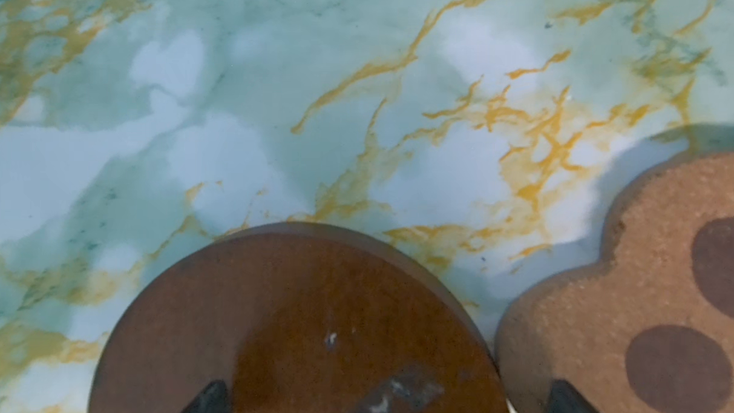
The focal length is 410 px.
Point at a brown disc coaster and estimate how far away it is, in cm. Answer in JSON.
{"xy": [332, 321], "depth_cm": 9.7}
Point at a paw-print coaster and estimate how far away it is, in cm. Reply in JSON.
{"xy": [721, 334], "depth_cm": 9.4}
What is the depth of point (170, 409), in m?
0.102
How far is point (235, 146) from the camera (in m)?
0.107
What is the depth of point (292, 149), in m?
0.106
